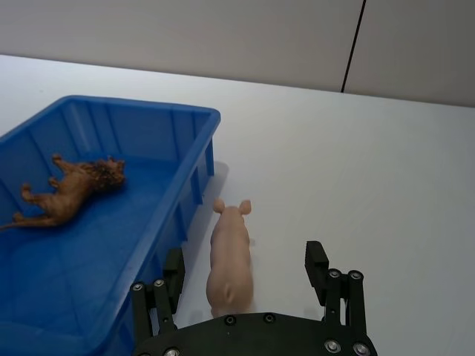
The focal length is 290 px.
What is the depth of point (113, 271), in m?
0.238
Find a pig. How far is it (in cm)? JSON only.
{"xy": [230, 285], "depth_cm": 17.5}
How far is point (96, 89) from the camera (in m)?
0.509
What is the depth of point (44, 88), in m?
0.508
